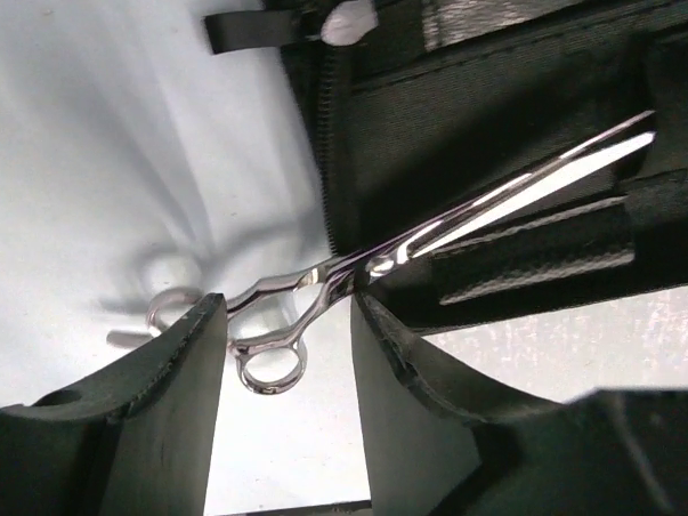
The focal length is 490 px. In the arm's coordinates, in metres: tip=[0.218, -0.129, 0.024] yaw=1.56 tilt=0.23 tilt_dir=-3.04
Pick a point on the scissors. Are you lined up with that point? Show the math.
Scissors: pixel (344, 273)
Spot straight below the gripper: (288, 280)
Offset right in the image: about 0.017 m
Offset up in the image: about 0.008 m
Image right, in the arm's axes = (cos(yaw), sin(yaw)) = (cos(1.56), sin(1.56)) = (0.011, 1.000)
Image up, in the arm's axes = (-sin(yaw), cos(yaw)) = (-1.000, 0.011)
Move = offset right * image right + offset up * image up = 0.017 * (0.011, 1.000) + 0.008 * (-1.000, 0.011) = (-0.008, 0.017) m
New position = tip + move = (0.218, -0.129) + (-0.008, 0.017) = (0.210, -0.112) m
Length of the move = sqrt((-0.008)^2 + 0.017^2) = 0.019 m
Lined up (within 0.02 m)? 0.019 < 0.02, so yes
